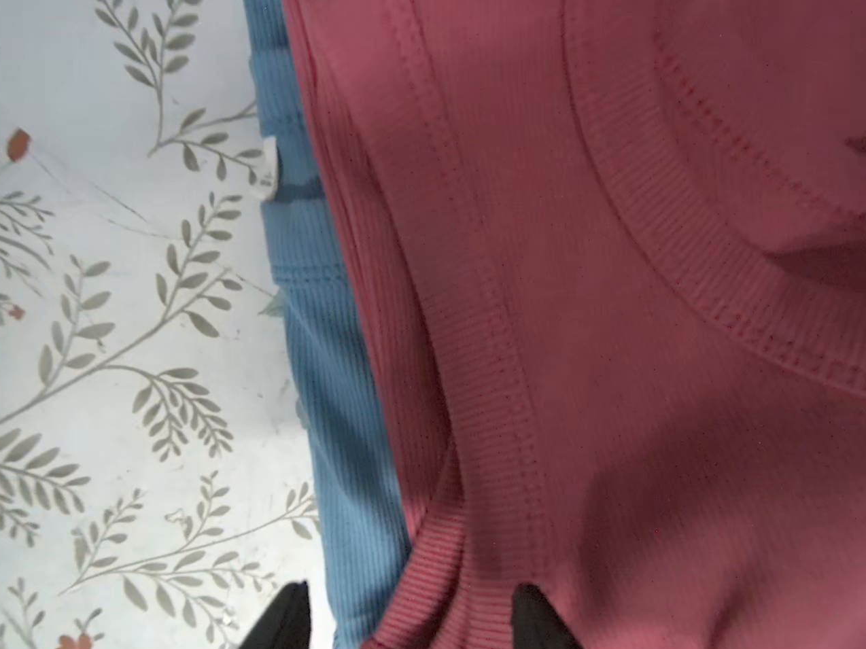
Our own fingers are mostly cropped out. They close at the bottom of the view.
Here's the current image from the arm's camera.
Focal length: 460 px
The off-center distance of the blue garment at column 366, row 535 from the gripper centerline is 0.014 m left.
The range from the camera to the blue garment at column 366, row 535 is 0.122 m.
